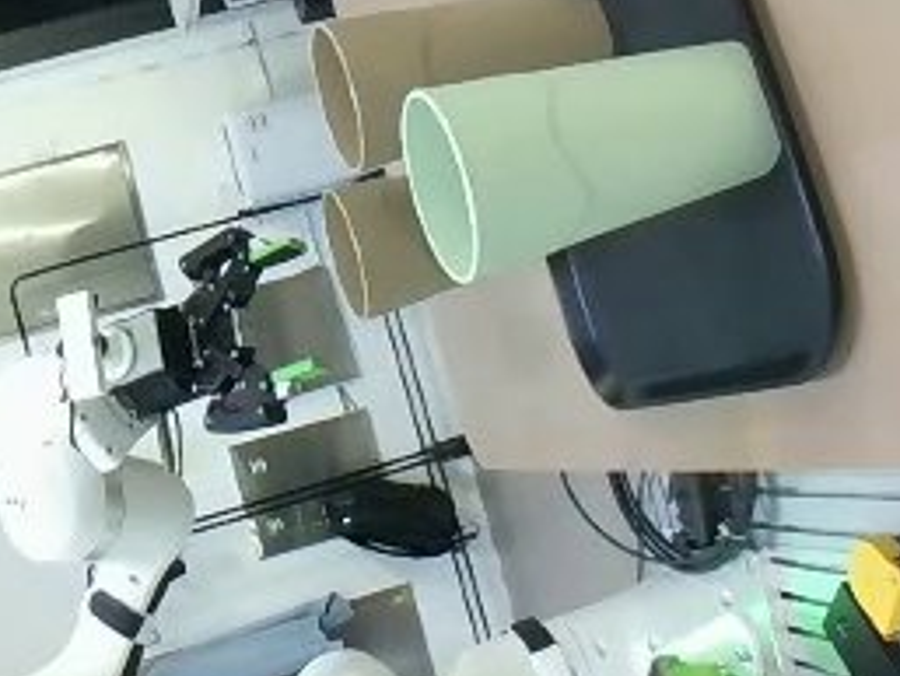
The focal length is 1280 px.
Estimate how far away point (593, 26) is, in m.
0.68
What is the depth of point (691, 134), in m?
0.53
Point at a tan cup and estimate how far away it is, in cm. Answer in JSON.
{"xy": [372, 61], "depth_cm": 65.3}
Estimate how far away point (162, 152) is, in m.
4.48
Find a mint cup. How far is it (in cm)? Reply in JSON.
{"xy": [527, 166], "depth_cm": 51.0}
